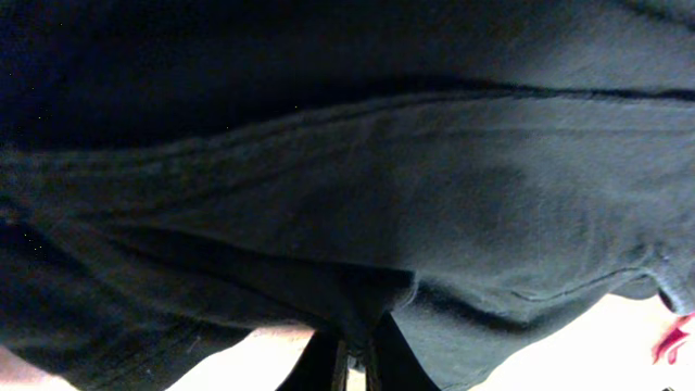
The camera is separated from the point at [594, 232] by 106 mm.
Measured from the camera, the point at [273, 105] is 66 mm away.
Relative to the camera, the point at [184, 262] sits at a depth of 76 mm.
